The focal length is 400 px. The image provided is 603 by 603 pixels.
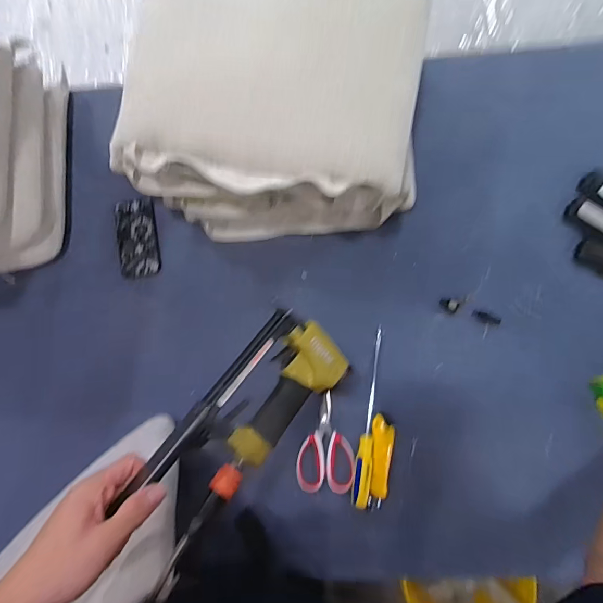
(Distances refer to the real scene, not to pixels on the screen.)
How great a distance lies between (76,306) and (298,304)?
1.440 feet

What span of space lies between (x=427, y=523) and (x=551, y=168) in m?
0.69

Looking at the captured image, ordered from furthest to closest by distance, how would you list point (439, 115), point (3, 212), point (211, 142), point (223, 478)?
point (439, 115) > point (3, 212) > point (211, 142) > point (223, 478)

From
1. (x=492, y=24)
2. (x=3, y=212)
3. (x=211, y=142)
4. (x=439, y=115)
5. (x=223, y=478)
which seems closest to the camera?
(x=223, y=478)

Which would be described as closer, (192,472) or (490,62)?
(192,472)

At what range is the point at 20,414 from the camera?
2.604 ft

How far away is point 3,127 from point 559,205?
1.04 m

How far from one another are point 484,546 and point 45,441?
0.82 metres

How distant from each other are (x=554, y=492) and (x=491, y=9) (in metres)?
1.15

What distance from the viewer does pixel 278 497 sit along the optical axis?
70.1 centimetres

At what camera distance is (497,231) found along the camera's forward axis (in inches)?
29.88

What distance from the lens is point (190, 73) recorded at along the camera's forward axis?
617 mm

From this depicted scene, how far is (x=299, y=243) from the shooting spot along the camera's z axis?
79.2 centimetres

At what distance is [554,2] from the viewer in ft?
3.38

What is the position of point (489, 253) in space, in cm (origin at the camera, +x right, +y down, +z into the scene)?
(35.7, -9.1, 76.4)

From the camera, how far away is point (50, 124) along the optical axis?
81.8cm

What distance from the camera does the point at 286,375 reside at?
1.559 ft

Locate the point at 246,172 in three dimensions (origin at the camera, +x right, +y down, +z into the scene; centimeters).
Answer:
(-8.3, -19.4, 60.6)

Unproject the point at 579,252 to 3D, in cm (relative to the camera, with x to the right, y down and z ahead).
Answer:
(51.9, -9.1, 75.3)

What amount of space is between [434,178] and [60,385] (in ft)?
2.70

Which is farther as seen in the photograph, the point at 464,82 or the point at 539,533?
the point at 464,82

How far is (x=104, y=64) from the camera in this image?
107.9cm

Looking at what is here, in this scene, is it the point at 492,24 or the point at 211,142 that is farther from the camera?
the point at 492,24
